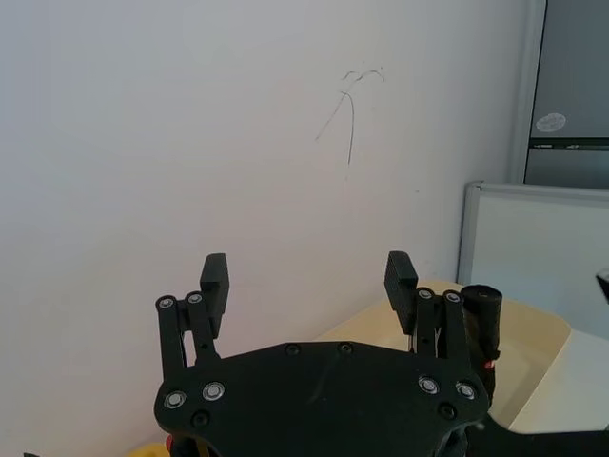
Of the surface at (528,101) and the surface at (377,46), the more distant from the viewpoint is the surface at (528,101).
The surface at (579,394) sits 51.0cm from the camera.
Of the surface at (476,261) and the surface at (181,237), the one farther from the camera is the surface at (476,261).
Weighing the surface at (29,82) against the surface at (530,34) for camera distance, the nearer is the surface at (29,82).
